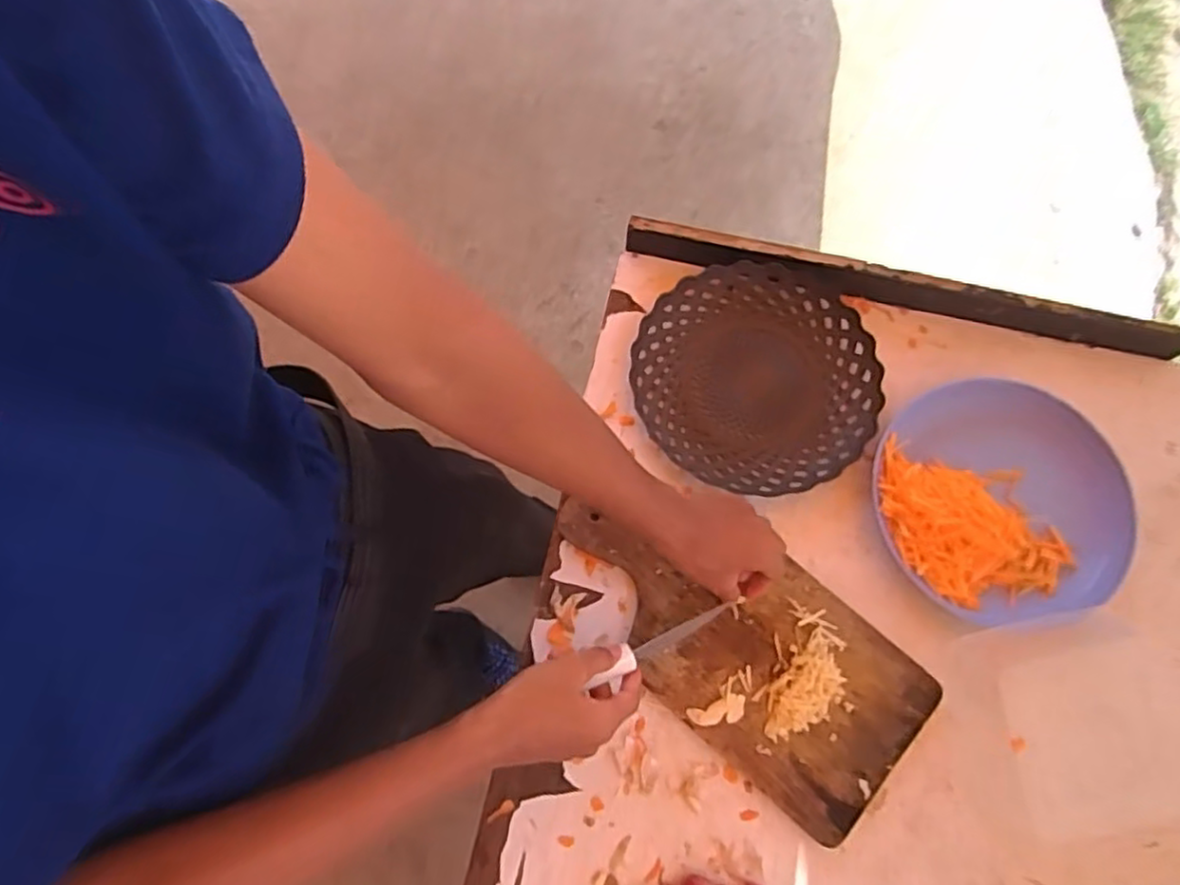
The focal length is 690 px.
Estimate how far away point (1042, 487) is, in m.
0.596
